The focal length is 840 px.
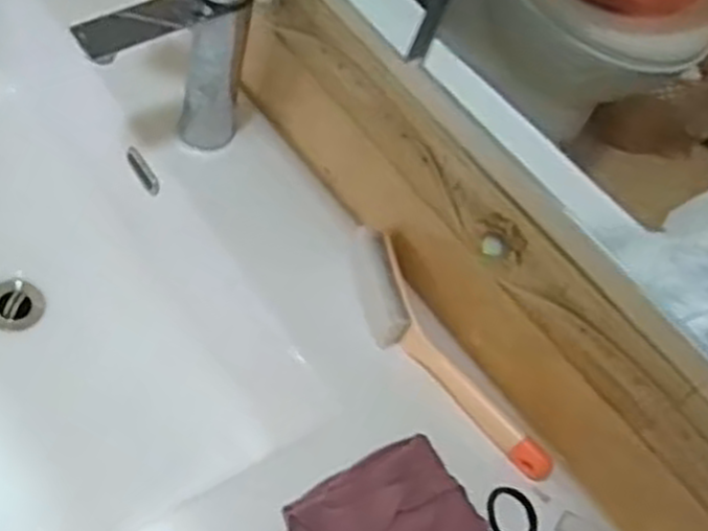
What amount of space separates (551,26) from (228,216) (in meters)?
1.018

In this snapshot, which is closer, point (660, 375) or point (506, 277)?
point (660, 375)

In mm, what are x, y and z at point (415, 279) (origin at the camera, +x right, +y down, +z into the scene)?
(45, 13, 713)

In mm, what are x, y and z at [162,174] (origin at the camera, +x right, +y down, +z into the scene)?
(-180, -87, 786)

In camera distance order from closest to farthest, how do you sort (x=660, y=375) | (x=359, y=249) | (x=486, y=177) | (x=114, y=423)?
(x=660, y=375), (x=486, y=177), (x=359, y=249), (x=114, y=423)

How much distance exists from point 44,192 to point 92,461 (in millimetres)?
309

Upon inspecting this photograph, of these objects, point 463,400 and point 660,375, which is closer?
point 660,375

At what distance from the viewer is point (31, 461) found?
2.715ft

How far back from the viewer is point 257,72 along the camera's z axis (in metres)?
0.787

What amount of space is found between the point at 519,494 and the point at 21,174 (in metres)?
0.612

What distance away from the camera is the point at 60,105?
89.9cm

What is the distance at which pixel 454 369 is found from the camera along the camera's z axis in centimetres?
67.4

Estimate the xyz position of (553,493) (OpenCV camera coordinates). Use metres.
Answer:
(0.139, 0.168, 0.646)

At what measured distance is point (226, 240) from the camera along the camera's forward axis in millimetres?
799

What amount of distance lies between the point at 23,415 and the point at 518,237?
1.745ft

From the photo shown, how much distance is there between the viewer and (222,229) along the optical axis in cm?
79.8

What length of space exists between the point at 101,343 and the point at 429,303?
0.340 meters

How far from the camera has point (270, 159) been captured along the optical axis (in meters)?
0.775

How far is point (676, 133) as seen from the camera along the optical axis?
6.447 ft

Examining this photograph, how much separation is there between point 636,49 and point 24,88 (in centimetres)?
108.4

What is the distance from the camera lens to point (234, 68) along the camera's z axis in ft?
2.306

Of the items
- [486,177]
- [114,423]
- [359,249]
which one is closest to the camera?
[486,177]
